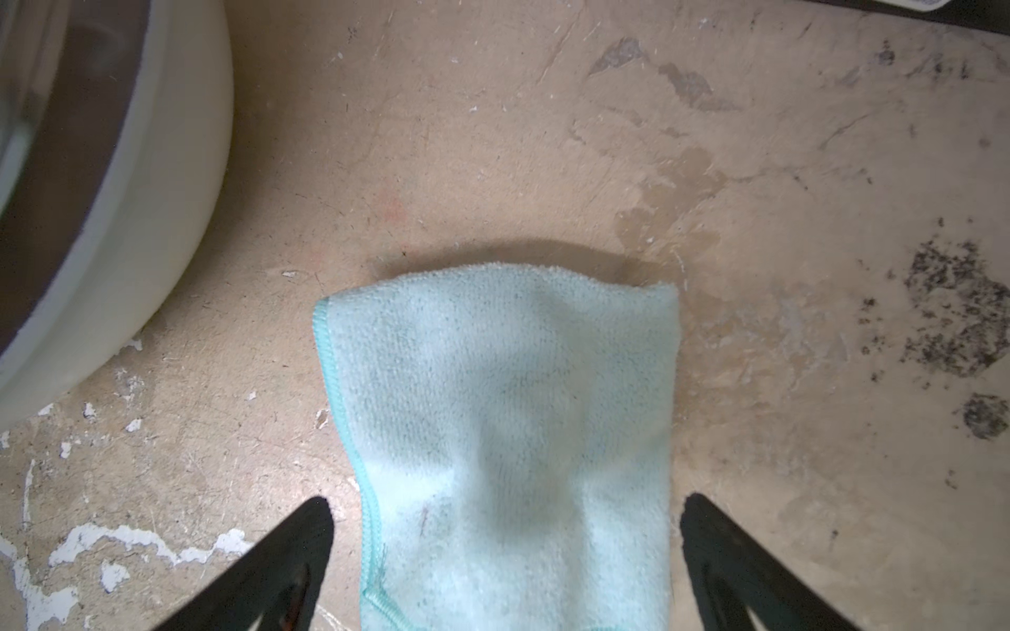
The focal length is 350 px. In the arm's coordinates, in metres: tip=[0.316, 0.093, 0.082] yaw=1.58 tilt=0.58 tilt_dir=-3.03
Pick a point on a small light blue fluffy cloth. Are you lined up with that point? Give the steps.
Small light blue fluffy cloth: pixel (500, 373)
Going straight down, the gripper lands at: (511, 469)
Offset right in the image ≈ -0.005 m
Offset up in the image ≈ 0.034 m
Image right, in the arm's axes = (cos(yaw), sin(yaw)) = (cos(1.58), sin(1.58)) = (-0.009, 1.000)
Image up, in the arm's axes = (-sin(yaw), cos(yaw)) = (-1.000, -0.009)
Move = offset right * image right + offset up * image up = -0.005 * (-0.009, 1.000) + 0.034 * (-1.000, -0.009) = (-0.034, -0.005) m
Target = tip + move = (0.316, 0.093) + (-0.034, -0.005) = (0.282, 0.088) m
Distance to move = sqrt((-0.034)^2 + (-0.005)^2) = 0.034 m
Lined up (within 0.02 m)? 0.034 >= 0.02, so no
